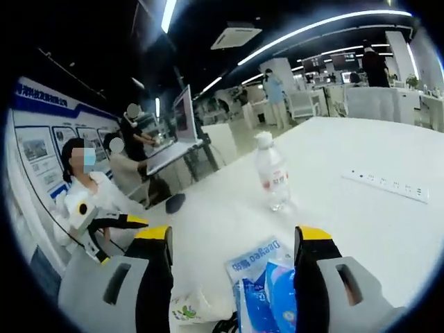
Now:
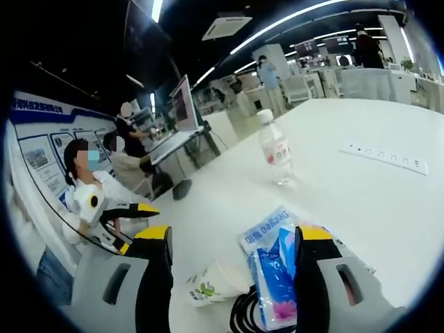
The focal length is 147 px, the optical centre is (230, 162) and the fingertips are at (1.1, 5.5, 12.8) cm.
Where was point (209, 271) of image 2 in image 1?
[191, 296]
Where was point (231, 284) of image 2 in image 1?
[212, 310]
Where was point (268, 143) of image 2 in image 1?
[265, 168]
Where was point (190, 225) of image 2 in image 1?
[179, 243]
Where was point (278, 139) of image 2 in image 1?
[276, 164]
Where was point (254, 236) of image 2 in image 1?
[242, 264]
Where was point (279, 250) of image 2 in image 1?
[264, 283]
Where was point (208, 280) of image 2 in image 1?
[190, 304]
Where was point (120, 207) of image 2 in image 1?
[109, 217]
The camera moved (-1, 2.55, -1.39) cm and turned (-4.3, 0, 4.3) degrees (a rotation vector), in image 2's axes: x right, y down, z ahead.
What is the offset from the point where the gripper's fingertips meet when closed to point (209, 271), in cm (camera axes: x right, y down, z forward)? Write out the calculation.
Same point in image 1: (191, 296)
Lens distortion: too large to triangulate
Estimated depth: about 15.3 cm
Right of the camera: about -2.8 cm
Down from the camera: about 14.4 cm
From the fingertips = (right, down, depth) - fingertips = (-2.8, 14.4, 15.3) - (1.1, 5.5, 12.8) = (-3.9, 8.9, 2.5) cm
If I closed now, would that point be between the fingertips? no
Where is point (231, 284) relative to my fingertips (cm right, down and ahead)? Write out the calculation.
Same point in image 1: (212, 310)
Lens distortion: too large to triangulate
Estimated depth: about 13.4 cm
Right of the camera: about 0.1 cm
Down from the camera: about 15.1 cm
From the fingertips = (right, down, depth) - fingertips = (0.1, 15.1, 13.4) - (1.1, 5.5, 12.8) = (-1.0, 9.6, 0.6) cm
If I closed now, would that point be between the fingertips? no
